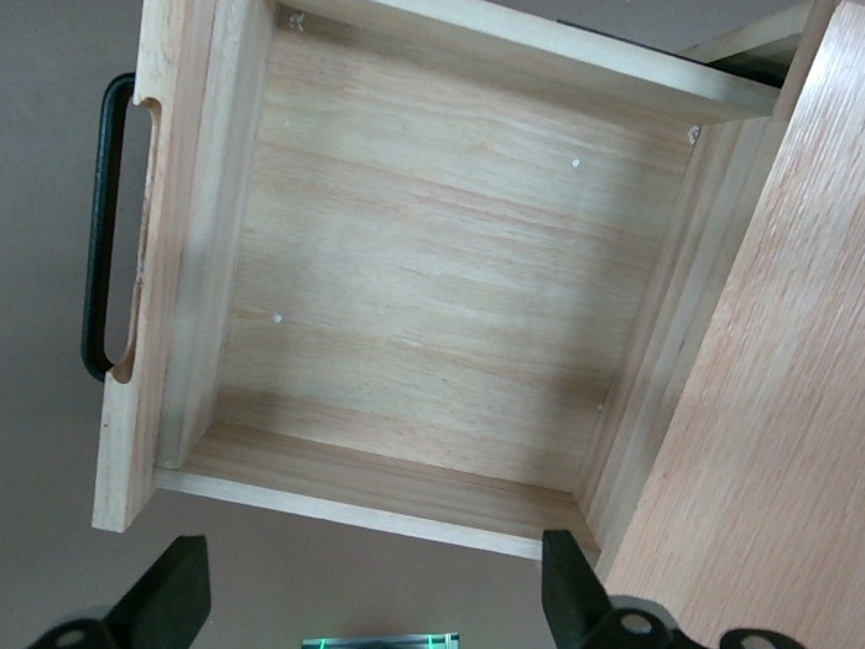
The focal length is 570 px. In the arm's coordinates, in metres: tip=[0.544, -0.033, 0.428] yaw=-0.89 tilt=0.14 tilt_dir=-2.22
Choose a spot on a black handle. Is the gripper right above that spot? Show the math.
Black handle: pixel (119, 94)
Spot straight below the gripper: (381, 315)
Error right in the image ≈ -0.123 m
Error up in the image ≈ 0.129 m
Image right, in the arm's axes = (cos(yaw), sin(yaw)) = (cos(-0.89), sin(-0.89)) = (0.629, -0.777)
Image up, in the arm's axes = (-sin(yaw), cos(yaw)) = (0.777, 0.629)
Move = error right * image right + error up * image up = -0.123 * (0.629, -0.777) + 0.129 * (0.777, 0.629) = (0.023, 0.177) m
Target = tip + move = (0.544, -0.033) + (0.023, 0.177) = (0.567, 0.144) m
Length of the move = sqrt(0.023^2 + 0.177^2) = 0.178 m
Lined up (within 0.02 m)? 0.178 >= 0.02, so no
